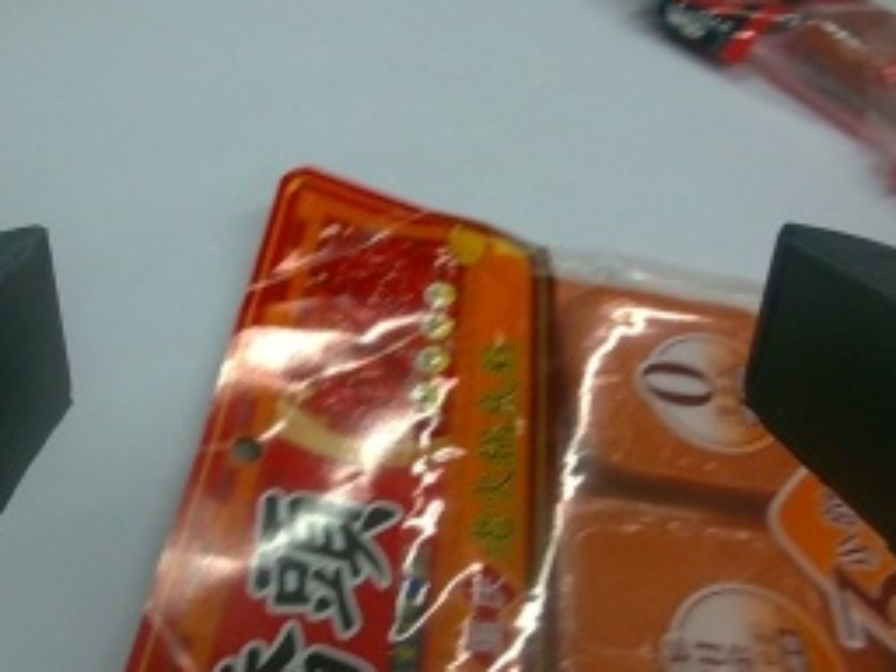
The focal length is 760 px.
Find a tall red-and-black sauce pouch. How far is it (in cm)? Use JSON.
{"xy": [344, 600], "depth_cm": 16.7}
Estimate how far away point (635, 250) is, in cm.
25.2
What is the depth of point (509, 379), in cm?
20.1
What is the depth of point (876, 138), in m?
0.291
